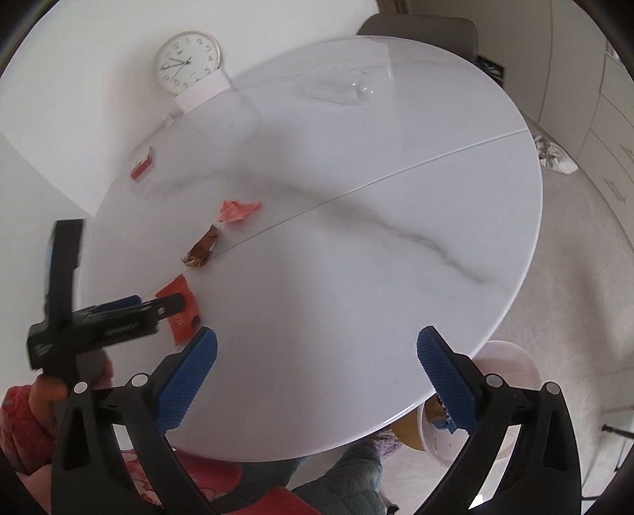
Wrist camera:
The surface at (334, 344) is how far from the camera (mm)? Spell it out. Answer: Two hundred two millimetres
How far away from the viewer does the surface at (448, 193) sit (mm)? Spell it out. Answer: Two hundred twenty-eight millimetres
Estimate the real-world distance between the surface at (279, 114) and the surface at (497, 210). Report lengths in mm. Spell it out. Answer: Four hundred two millimetres
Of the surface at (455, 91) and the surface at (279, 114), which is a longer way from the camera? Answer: The surface at (279, 114)
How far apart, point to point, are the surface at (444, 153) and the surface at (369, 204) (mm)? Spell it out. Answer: One hundred twenty-six millimetres
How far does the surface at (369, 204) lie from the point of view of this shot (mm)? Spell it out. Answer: Two hundred fifty-one millimetres
